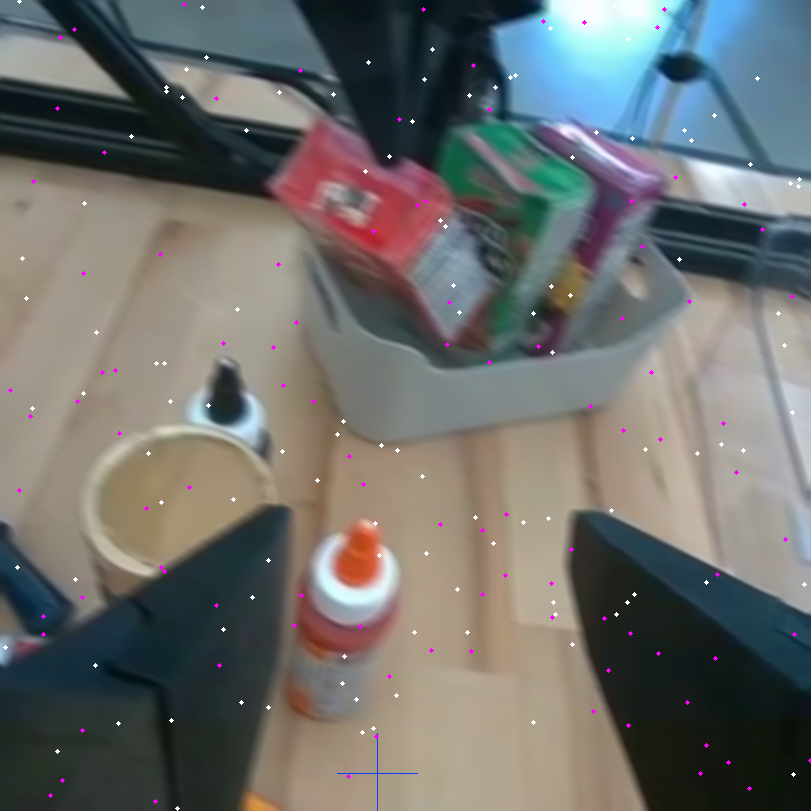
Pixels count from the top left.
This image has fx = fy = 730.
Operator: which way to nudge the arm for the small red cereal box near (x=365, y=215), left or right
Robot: Left
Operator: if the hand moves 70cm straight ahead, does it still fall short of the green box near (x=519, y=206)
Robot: No
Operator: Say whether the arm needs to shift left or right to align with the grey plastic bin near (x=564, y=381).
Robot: Right
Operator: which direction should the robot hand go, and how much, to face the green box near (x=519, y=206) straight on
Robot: Right 5.9cm, up 2.3cm
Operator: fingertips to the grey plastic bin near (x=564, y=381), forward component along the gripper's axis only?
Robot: 28.6cm
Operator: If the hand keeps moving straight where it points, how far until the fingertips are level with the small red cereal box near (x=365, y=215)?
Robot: 22.9cm
